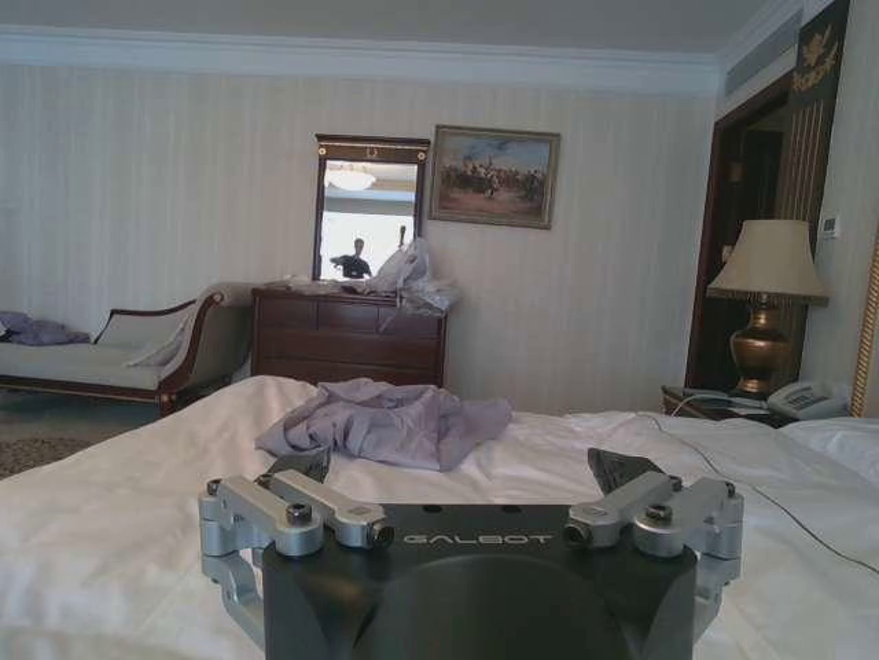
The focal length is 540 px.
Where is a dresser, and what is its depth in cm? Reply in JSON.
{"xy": [309, 337], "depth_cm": 317.8}
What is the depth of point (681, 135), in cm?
337.8
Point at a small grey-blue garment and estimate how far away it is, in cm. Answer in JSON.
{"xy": [422, 426], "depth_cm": 116.7}
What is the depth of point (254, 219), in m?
3.639
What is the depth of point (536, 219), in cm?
349.3
